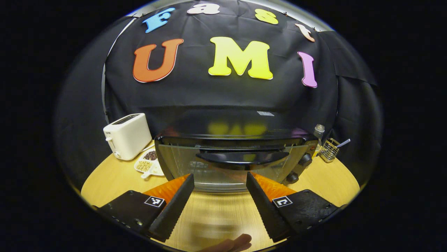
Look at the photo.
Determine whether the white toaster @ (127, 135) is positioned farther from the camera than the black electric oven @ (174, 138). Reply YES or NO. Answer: YES
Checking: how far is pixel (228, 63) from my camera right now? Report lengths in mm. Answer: Approx. 475 mm
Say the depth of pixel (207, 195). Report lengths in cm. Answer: Approx. 25.4 cm
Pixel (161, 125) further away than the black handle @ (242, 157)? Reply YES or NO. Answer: YES
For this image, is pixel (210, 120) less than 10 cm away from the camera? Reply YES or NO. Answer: NO
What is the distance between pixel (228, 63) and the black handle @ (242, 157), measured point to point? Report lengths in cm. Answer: Approx. 52.7 cm
